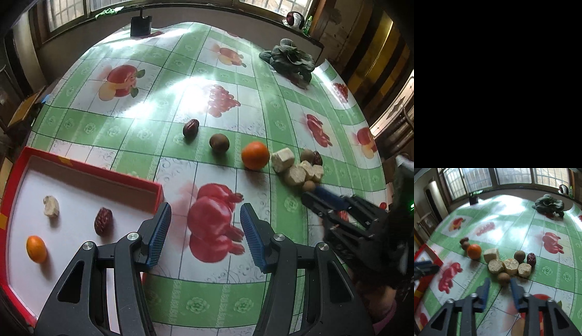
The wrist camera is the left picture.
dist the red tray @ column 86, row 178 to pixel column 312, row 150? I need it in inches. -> 13.9 inches
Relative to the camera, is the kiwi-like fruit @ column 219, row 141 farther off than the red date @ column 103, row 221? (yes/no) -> yes
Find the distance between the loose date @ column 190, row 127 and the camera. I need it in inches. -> 8.0 inches
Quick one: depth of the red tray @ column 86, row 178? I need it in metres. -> 0.159 metres
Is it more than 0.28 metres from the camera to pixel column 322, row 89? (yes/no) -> yes
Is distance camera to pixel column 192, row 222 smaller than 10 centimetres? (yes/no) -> no
